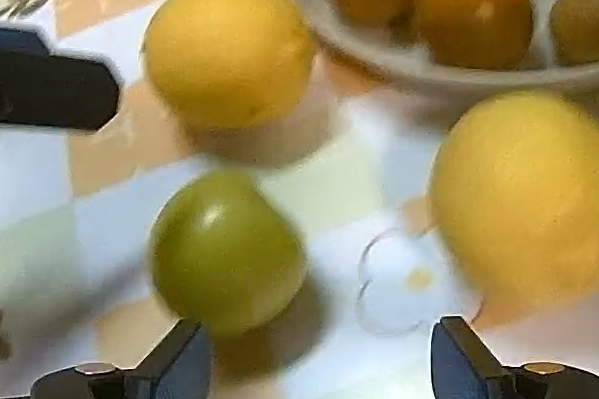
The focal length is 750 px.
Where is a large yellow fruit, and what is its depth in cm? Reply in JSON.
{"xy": [530, 189], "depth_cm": 17.9}
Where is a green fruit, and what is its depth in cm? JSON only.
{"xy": [224, 257], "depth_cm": 20.2}
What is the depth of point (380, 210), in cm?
25.0
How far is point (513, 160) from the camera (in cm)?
18.4
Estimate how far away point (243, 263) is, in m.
0.202
